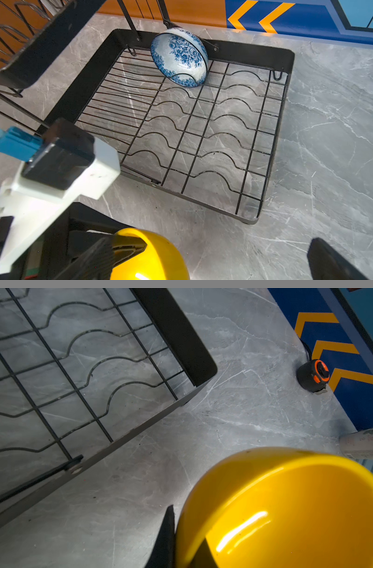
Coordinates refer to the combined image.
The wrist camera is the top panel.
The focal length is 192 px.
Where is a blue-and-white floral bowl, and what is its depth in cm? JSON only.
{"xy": [180, 57], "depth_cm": 41.2}
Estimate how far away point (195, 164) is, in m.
0.35
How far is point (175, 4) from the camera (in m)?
0.53
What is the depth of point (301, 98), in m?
0.38
